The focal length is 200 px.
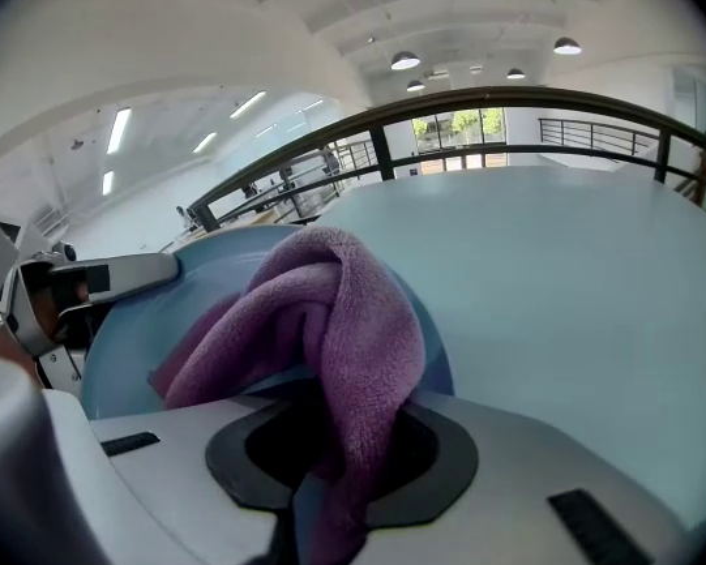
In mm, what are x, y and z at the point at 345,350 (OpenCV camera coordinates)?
(-3, 27, 76)

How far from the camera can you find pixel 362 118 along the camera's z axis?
0.641 m

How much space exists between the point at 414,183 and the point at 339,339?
56.5 centimetres

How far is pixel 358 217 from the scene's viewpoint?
41.3 cm

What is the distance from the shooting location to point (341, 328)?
79mm

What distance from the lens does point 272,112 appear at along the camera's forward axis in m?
3.892

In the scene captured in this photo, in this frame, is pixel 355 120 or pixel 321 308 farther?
pixel 355 120

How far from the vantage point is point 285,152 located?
0.826 metres

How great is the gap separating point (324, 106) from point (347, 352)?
19.246ft

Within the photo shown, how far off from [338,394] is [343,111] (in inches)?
233.94

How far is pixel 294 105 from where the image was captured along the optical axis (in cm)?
374.8

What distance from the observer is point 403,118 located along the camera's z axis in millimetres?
609

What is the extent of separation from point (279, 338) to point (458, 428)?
0.285ft

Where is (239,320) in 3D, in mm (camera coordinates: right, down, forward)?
(-53, 18, 83)

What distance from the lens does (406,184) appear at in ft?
1.712

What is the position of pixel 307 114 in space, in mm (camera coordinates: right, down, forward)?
(-1150, -4361, 4074)

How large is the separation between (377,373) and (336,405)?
2.2 cm

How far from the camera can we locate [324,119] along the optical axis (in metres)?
4.189

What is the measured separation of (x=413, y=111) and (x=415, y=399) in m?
0.870
